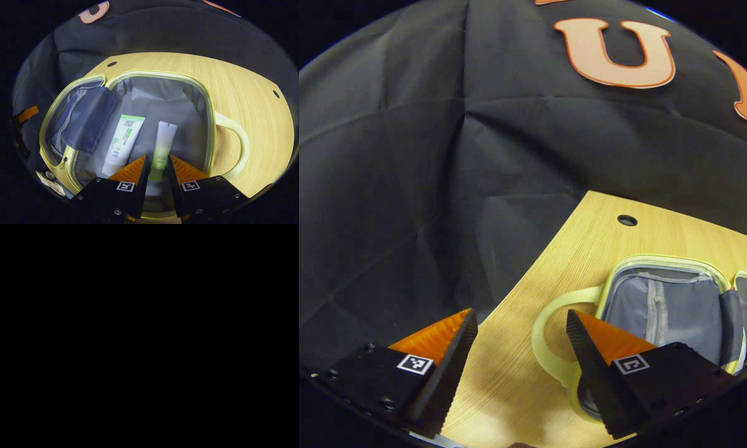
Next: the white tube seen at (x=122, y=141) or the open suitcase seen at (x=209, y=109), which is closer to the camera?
the open suitcase
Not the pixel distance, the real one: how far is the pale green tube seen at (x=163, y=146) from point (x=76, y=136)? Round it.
0.16 meters
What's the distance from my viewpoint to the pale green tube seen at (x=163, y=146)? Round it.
0.16 meters
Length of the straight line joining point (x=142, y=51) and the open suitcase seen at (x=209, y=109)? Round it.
0.57 meters
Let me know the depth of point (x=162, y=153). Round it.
0.15 meters
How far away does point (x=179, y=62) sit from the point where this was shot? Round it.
0.36 meters
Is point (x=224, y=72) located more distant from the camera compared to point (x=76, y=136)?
yes
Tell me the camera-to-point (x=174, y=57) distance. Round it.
0.39 meters
